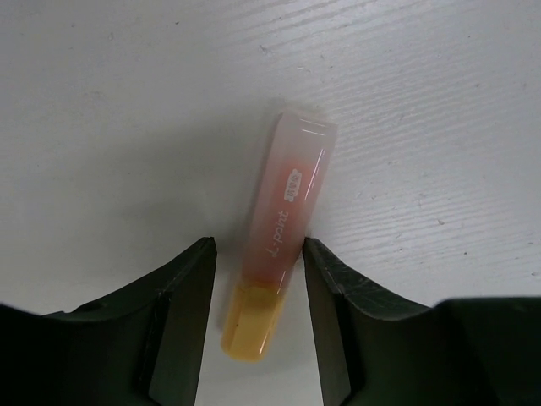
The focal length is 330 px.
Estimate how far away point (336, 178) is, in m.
0.14
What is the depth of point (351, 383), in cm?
6.8
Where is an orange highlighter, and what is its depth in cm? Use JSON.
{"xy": [283, 220], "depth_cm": 14.1}
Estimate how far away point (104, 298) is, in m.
0.08
